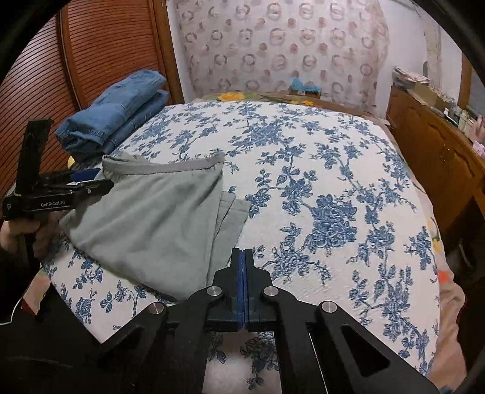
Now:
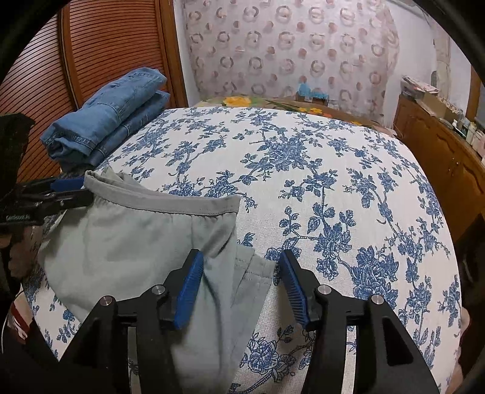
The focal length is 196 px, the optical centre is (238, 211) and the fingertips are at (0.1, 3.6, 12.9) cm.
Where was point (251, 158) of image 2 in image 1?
[237, 139]
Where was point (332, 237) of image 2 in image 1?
[296, 187]
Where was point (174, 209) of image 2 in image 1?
[178, 169]
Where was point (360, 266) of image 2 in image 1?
[320, 207]
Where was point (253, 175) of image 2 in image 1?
[238, 150]
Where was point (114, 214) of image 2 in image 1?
[131, 181]
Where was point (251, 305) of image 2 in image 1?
[232, 230]
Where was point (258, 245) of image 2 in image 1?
[238, 193]
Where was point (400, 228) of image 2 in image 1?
[360, 184]
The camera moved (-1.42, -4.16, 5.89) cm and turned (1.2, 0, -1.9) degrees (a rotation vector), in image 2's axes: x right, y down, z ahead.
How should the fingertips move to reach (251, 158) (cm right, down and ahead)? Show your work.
Match in image 1: (237, 139)
Lens distortion: too large to triangulate
Depth by eye ≈ 23.1 cm
Right of the camera ≈ 1.7 cm
Down from the camera ≈ -6.5 cm
Offset = (right, down, depth) - fingertips = (1.7, -6.5, 23.1) - (0.1, 3.6, 12.9) = (1.6, -10.1, 10.2) cm
Would the fingertips close on that exact spot? no
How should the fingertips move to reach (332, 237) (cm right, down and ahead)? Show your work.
Match in image 1: (296, 187)
Lens distortion: too large to triangulate
Depth by eye ≈ 15.1 cm
Right of the camera ≈ 8.0 cm
Down from the camera ≈ 2.2 cm
Offset = (right, down, depth) - fingertips = (8.0, 2.2, 15.1) - (0.1, 3.6, 12.9) = (7.9, -1.4, 2.2) cm
Would the fingertips close on that exact spot? no
